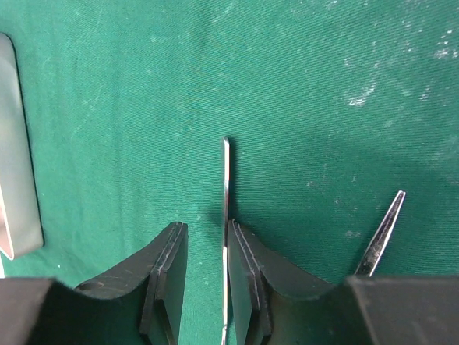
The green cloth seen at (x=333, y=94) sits 8.1 centimeters from the gripper's fingertips.
